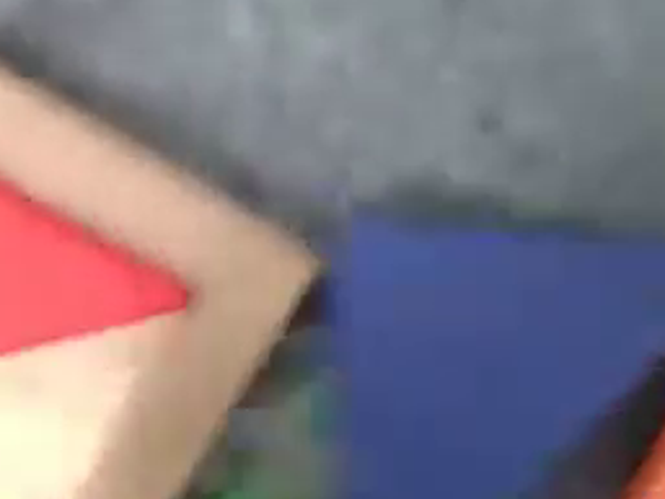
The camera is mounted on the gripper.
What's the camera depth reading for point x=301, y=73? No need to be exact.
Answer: 13 cm
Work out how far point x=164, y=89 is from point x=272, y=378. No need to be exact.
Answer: 4 cm
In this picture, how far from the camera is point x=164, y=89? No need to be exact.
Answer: 13 cm
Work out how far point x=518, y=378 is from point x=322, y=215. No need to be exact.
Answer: 3 cm
